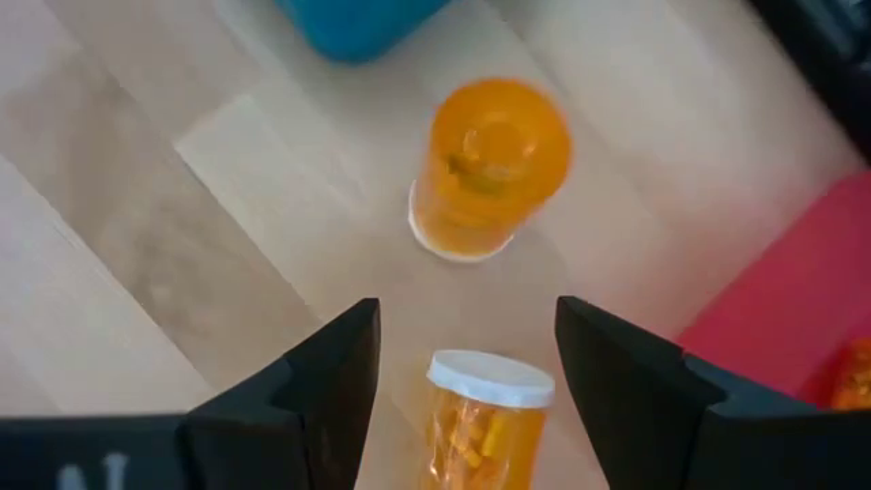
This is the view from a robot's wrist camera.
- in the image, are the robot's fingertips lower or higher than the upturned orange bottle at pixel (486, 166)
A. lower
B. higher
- A.
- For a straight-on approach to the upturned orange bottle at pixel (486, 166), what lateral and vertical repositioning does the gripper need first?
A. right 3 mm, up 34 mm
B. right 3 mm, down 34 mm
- A.
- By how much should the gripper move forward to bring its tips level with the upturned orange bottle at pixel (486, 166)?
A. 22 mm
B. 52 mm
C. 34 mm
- A.
